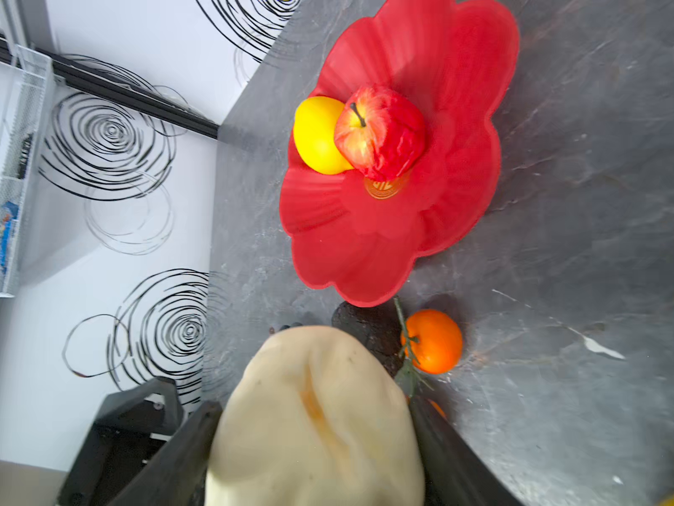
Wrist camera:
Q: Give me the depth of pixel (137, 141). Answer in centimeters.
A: 69.5 cm
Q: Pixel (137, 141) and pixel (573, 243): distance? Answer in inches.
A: 34.8 in
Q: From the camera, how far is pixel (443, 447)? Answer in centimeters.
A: 7.3 cm
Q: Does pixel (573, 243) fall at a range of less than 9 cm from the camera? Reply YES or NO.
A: NO
